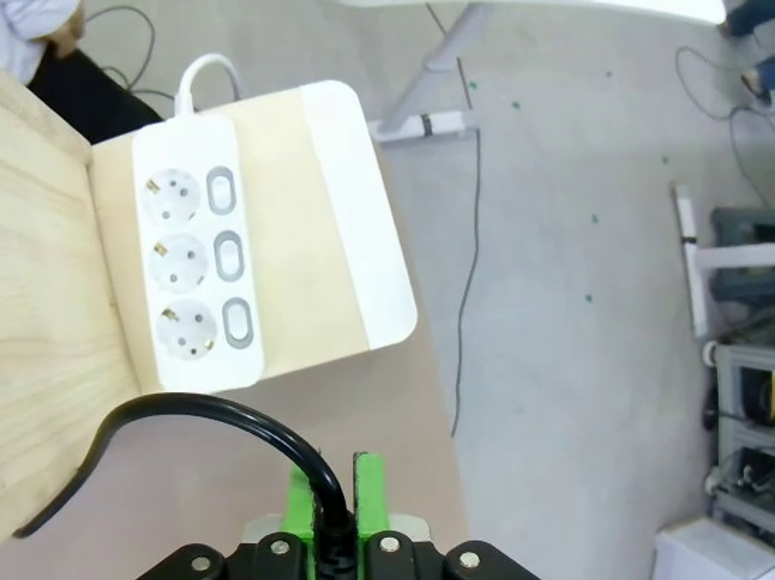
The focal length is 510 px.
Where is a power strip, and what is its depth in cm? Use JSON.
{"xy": [198, 260], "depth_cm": 30.9}
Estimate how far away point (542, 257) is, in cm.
136.6
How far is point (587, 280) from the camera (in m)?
1.387
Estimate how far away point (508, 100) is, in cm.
132.1
